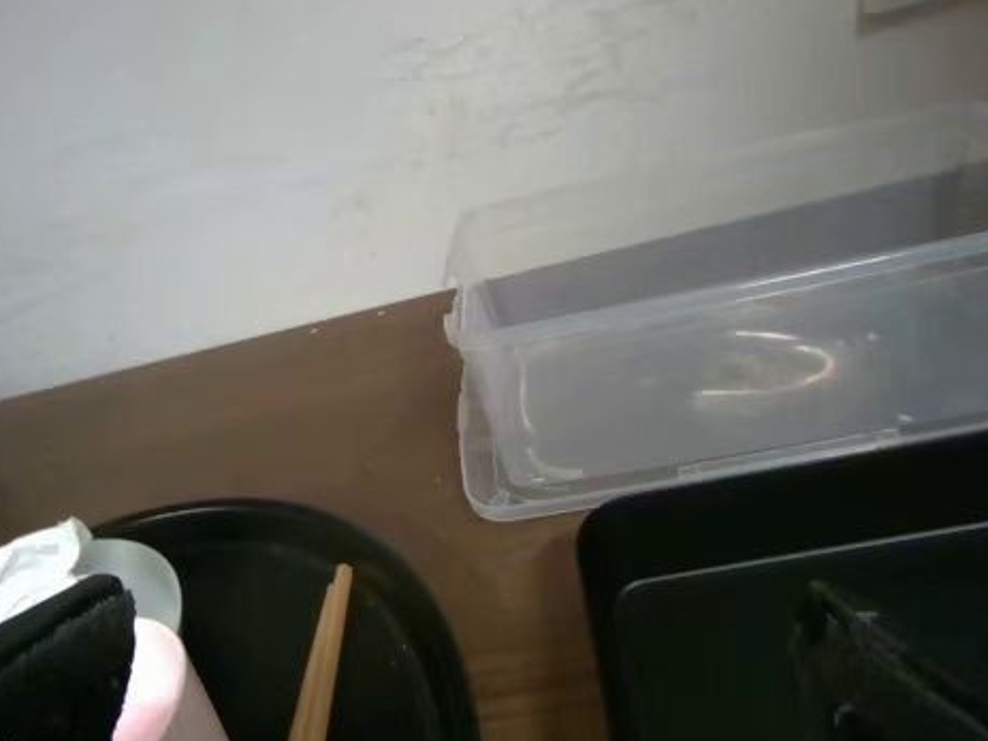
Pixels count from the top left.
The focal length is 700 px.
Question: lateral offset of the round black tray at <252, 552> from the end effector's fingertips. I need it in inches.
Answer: left by 4.4 in

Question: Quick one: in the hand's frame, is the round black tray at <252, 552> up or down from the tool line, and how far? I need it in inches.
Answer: down by 7.1 in

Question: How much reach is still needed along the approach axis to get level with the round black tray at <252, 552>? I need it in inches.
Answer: 8.9 in

